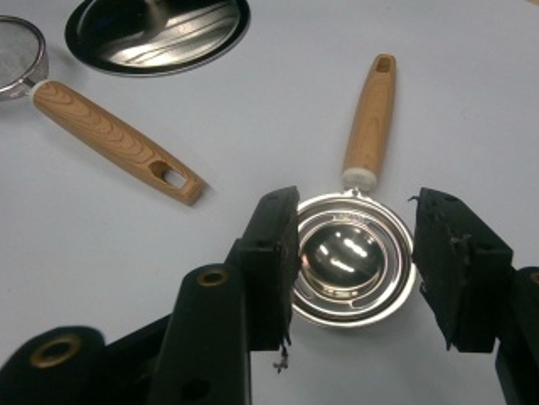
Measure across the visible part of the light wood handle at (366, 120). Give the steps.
Physical size ≈ 2.3 cm
Opposite edges: (353, 118), (390, 126)
Size in the image = √((390 − 353)² + (126 − 118)²) = 38 px
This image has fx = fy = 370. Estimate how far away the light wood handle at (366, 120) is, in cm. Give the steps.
Distance = focal length × physical size ÷ size in the image = 370 × 2.3 ÷ 38 = 22.4 cm
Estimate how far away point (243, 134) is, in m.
0.240
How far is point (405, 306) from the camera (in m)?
0.181
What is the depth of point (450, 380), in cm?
16.3
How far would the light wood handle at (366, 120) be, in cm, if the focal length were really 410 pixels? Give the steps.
Distance = focal length × physical size ÷ size in the image = 410 × 2.3 ÷ 38 = 24.8 cm
